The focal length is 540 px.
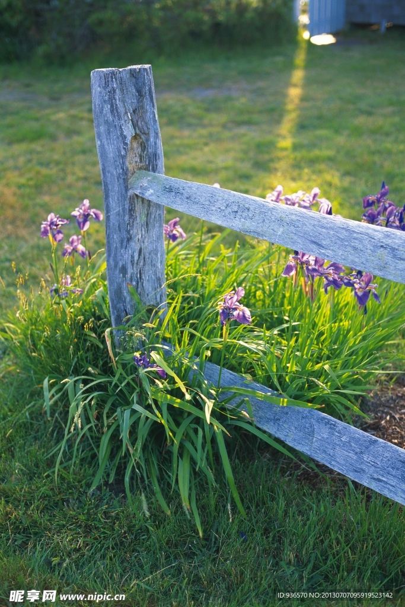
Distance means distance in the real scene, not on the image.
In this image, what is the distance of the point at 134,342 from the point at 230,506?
2.59 feet

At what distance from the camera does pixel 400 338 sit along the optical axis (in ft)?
10.3

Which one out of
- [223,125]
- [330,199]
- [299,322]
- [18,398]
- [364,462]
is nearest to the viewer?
[364,462]

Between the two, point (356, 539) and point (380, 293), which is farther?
point (380, 293)

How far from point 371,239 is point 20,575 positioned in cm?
170

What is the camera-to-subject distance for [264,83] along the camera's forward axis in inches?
336

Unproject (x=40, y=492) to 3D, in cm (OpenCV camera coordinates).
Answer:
(-69, 80, 230)

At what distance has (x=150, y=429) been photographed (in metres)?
2.40

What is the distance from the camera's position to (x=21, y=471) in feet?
7.86

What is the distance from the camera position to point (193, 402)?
2219 millimetres

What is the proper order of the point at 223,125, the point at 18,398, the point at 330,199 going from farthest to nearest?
the point at 223,125 > the point at 330,199 > the point at 18,398

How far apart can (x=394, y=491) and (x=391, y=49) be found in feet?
34.2

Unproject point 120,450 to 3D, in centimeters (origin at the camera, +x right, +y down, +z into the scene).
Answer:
(-36, 64, 237)

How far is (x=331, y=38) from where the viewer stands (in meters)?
11.4

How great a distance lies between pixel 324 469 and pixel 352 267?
3.72 feet

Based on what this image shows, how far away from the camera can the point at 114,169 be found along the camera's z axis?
221cm

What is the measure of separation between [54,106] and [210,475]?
266 inches

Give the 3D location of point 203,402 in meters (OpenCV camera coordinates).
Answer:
(0.00, 0.40, 2.21)

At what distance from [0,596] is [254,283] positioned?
5.79ft

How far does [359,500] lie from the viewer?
7.02 feet

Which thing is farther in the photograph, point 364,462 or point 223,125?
point 223,125

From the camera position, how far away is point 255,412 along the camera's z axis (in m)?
2.21
